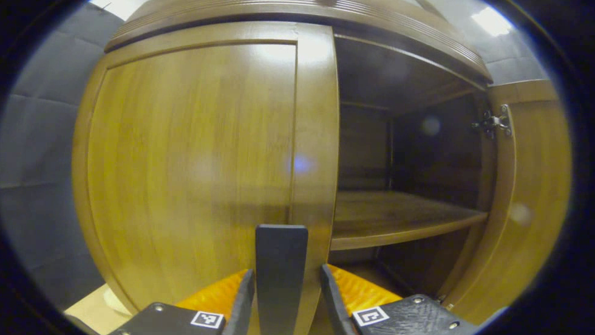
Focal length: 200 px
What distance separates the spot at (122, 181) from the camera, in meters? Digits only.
0.104

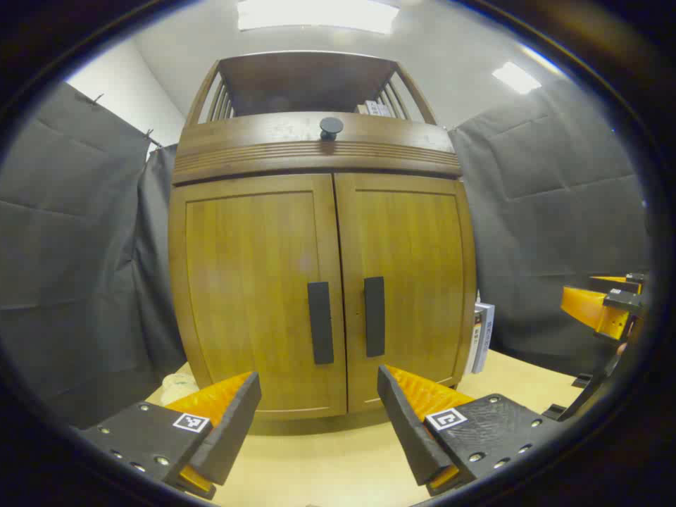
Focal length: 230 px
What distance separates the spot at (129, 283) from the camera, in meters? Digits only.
0.728

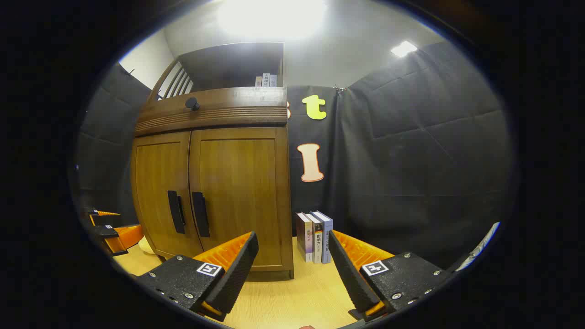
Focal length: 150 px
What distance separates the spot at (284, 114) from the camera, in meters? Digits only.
0.399

